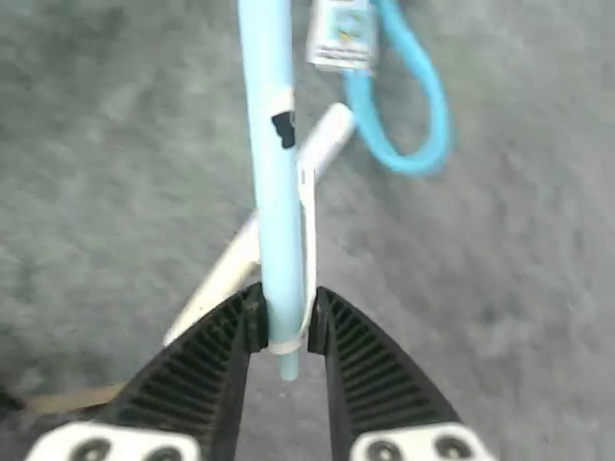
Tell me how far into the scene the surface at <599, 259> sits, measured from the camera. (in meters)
0.241 meters

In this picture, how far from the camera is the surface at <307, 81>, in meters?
0.201 meters

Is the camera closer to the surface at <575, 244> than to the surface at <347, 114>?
nope

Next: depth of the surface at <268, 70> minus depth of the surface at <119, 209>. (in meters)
-0.096 meters

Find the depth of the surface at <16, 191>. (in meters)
0.191 meters

